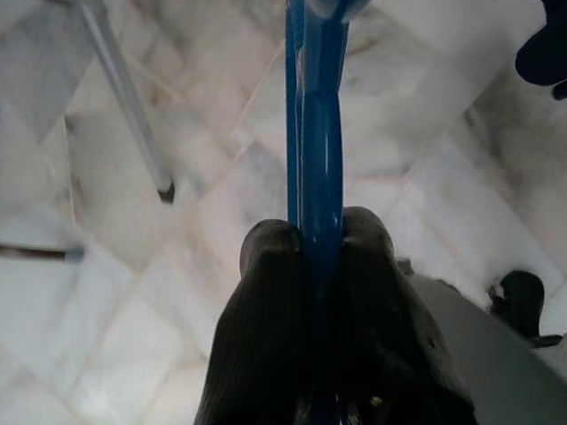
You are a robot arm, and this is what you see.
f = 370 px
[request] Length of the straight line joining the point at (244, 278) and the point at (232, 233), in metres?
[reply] 0.598 metres.
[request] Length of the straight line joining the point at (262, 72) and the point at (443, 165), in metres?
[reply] 0.360 metres.
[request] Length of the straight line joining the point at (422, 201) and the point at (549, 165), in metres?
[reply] 0.215 metres.
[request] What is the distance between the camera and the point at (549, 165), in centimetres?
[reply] 59.6 centimetres.
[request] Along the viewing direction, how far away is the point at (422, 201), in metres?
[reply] 0.617 metres.
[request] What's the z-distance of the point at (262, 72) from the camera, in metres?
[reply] 0.660 metres.
